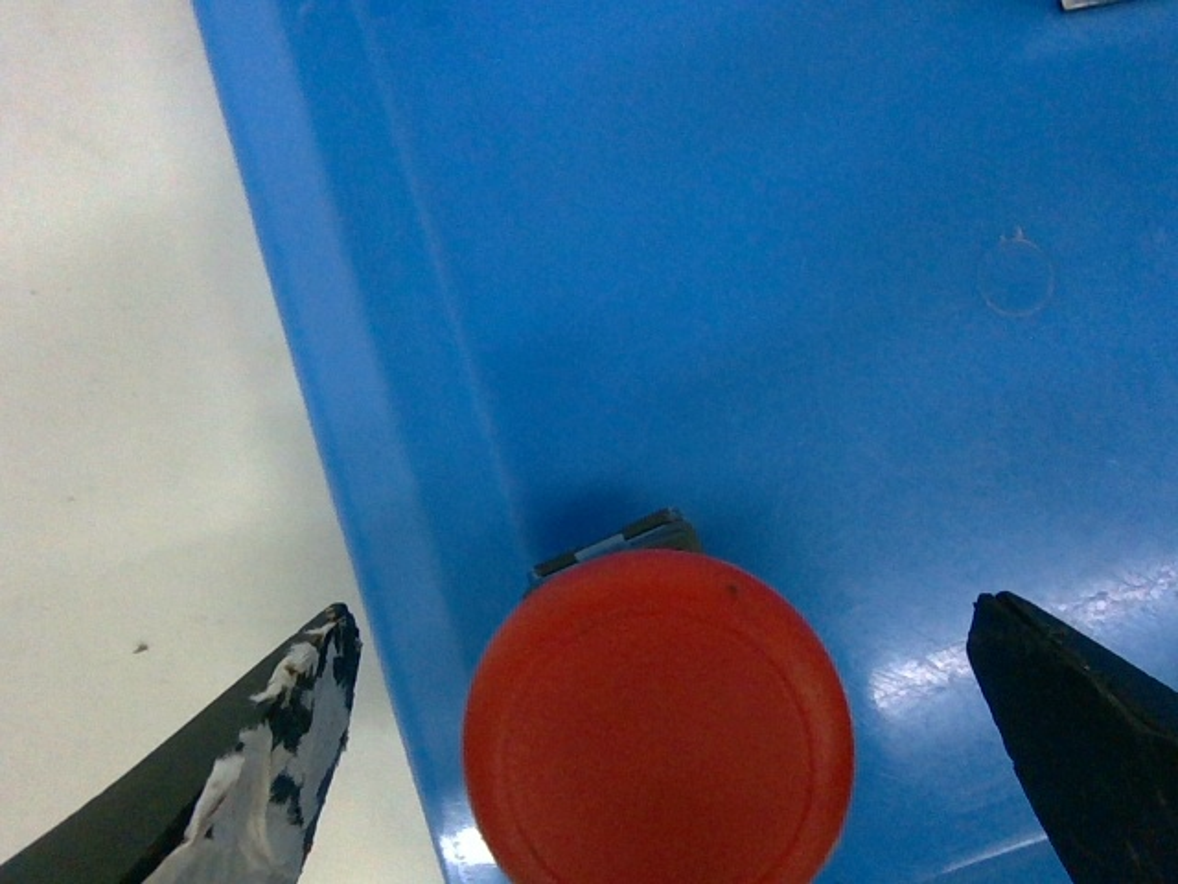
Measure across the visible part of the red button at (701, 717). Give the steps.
Actual size ≈ 4.0 cm
Edges: (466, 717), (849, 717)
Size in the image = 849 - 466 = 383 px
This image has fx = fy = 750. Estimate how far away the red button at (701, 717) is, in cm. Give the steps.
Distance from the camera = focal length * actual size / size in the image = 750 * 4.0 / 383 = 7.8 cm
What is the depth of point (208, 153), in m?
0.160
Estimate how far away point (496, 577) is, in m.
0.141
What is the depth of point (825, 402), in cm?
15.4
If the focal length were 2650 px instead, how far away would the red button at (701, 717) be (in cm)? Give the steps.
Distance from the camera = focal length * actual size / size in the image = 2650 * 4.0 / 383 = 27.7 cm
